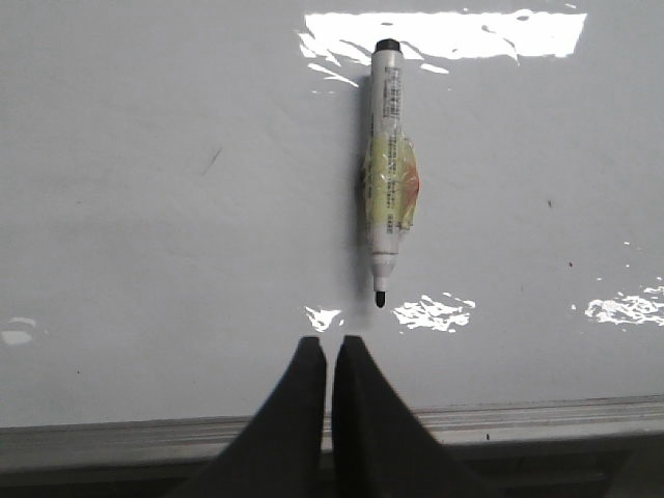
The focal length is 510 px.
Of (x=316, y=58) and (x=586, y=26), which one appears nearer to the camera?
(x=316, y=58)

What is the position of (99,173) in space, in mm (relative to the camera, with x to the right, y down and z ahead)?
(-114, -27, 251)

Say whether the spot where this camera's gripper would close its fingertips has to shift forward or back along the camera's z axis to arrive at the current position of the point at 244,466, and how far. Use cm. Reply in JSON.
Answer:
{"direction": "back", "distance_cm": 5.0}

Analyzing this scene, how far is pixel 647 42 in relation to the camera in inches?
11.58

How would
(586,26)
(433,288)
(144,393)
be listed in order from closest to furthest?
(144,393) → (433,288) → (586,26)

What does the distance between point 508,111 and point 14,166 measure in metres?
0.253

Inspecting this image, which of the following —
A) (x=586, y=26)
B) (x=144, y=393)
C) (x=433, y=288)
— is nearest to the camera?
(x=144, y=393)

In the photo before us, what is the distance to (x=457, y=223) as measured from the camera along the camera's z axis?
271 mm

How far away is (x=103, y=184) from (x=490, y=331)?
0.683ft

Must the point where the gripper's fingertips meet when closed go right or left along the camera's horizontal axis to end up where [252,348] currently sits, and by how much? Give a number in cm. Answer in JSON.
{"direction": "left", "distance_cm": 3.9}

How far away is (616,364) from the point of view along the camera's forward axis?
0.273m

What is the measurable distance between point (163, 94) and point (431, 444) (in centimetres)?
23.1

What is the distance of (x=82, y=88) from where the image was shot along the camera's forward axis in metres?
0.254

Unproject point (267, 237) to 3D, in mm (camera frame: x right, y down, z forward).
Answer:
(-33, 4, 258)

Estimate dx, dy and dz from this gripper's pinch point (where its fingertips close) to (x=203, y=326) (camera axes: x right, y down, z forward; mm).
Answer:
(-63, 15, 134)

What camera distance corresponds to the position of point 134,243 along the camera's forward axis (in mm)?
250

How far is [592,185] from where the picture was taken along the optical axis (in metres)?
0.282

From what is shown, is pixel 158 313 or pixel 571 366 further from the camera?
pixel 571 366

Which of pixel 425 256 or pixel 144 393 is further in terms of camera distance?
pixel 425 256

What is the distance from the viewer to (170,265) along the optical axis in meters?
0.251

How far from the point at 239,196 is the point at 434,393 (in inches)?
5.53

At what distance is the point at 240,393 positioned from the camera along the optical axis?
250 millimetres

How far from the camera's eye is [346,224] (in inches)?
10.38

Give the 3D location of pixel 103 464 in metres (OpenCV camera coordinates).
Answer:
(-0.104, 0.107, 0.234)

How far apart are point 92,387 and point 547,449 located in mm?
226

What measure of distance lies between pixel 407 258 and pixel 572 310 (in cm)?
9.3

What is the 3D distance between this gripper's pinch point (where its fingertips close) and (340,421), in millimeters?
18
